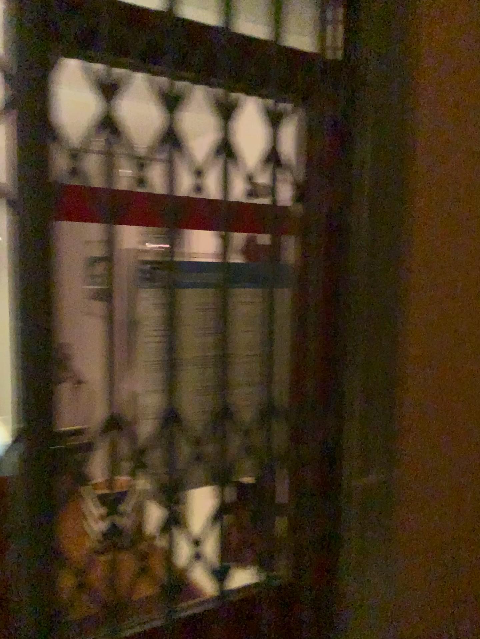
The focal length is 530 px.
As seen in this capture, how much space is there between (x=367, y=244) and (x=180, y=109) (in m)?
0.92

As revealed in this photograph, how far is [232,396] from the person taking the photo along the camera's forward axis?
1419 mm

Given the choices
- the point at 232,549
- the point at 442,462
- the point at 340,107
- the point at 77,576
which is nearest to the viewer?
the point at 77,576

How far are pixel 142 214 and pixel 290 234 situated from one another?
0.40m

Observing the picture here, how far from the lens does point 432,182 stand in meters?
1.47

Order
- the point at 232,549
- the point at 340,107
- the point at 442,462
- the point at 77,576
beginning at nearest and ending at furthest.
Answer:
1. the point at 77,576
2. the point at 232,549
3. the point at 340,107
4. the point at 442,462

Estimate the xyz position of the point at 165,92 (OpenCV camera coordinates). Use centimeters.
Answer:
(-25, -73, 177)

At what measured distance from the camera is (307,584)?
5.03 feet

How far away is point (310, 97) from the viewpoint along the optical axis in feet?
4.53

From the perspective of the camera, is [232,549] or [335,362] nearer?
[232,549]

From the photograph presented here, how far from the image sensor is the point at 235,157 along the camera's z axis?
2055 millimetres

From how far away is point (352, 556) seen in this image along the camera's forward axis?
58.8 inches

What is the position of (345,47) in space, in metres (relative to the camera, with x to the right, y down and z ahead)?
(0.28, -0.71, 1.42)

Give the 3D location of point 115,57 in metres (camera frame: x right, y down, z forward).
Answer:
(-0.26, -0.53, 1.12)

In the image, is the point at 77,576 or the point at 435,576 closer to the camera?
the point at 77,576

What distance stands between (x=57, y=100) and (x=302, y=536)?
1212 mm

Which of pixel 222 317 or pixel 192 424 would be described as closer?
pixel 192 424

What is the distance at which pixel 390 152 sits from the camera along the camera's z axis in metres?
1.37

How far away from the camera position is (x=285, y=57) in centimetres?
130

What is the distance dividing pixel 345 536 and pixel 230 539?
0.38 meters

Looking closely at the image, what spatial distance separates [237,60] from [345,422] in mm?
966

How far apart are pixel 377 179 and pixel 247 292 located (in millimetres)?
446

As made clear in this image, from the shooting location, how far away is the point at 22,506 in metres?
1.12
